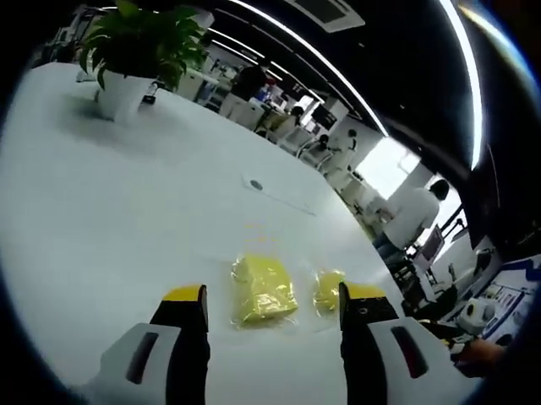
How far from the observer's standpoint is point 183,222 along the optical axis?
256mm

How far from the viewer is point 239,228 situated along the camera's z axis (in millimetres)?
332

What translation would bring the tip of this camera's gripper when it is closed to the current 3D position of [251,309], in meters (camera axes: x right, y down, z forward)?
(-0.024, 0.076, 0.060)

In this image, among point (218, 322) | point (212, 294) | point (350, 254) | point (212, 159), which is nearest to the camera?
point (218, 322)

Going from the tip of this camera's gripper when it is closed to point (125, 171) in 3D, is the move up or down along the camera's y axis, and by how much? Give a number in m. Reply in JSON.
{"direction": "up", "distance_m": 0.106}

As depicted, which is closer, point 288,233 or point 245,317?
point 245,317

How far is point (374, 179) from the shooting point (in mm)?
4772

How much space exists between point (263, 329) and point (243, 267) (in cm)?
9.5

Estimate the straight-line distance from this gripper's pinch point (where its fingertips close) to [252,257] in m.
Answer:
0.123

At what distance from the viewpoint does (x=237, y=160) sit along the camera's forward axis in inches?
21.82

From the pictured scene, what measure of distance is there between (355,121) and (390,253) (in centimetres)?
563.3

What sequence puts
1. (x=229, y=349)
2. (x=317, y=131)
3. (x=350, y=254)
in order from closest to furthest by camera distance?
(x=229, y=349) < (x=350, y=254) < (x=317, y=131)

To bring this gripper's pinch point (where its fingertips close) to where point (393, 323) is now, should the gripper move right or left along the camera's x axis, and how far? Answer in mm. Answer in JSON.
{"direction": "right", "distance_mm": 54}

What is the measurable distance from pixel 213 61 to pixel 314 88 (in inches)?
152.95

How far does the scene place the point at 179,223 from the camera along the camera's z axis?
0.819 feet

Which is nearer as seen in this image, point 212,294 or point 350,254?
point 212,294

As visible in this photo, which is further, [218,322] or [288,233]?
[288,233]

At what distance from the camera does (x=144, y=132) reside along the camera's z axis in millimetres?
345

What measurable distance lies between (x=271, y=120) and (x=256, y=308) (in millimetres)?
3083

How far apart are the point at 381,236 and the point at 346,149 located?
203.4 centimetres

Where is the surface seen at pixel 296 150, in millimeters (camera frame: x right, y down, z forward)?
(359, -850, 2810)

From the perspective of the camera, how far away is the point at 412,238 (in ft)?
5.036

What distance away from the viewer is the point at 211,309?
0.183m

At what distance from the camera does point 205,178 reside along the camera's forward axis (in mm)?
380

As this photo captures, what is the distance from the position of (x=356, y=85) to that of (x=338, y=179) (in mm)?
2568

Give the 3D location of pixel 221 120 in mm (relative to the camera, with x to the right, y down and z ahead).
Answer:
(-265, -419, 812)

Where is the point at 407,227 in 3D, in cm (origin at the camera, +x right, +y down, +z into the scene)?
(145.9, 27.0, 155.7)
